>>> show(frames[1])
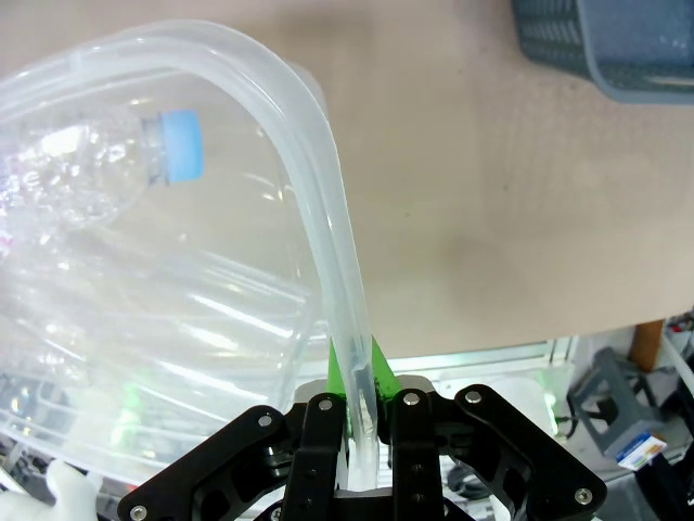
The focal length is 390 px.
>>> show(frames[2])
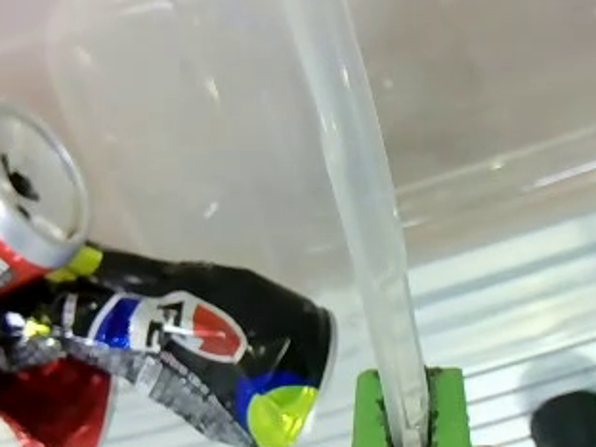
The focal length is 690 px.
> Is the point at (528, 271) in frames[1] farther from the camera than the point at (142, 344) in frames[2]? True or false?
True.
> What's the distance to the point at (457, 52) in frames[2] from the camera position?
12.9 inches.
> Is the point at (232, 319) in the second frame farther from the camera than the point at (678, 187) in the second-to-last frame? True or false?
False.
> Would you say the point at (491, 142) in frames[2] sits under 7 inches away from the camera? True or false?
False.
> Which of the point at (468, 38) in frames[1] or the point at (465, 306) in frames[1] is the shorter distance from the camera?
The point at (468, 38) in frames[1].
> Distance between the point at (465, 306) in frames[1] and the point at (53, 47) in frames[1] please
18.7 inches.
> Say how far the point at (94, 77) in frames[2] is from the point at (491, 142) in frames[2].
7.8 inches.
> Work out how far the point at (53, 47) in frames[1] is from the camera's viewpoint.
9.9 inches.
